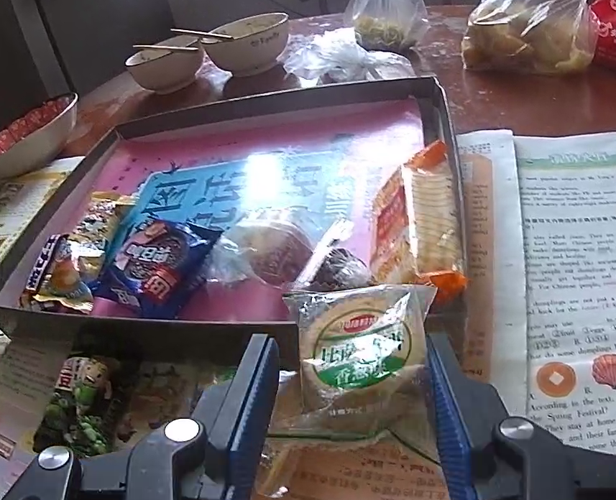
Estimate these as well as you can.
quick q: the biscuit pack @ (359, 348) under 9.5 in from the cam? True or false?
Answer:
true
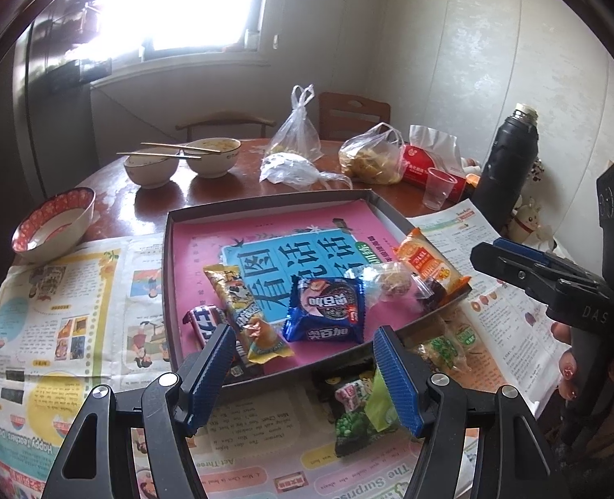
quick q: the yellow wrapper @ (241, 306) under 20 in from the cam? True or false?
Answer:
true
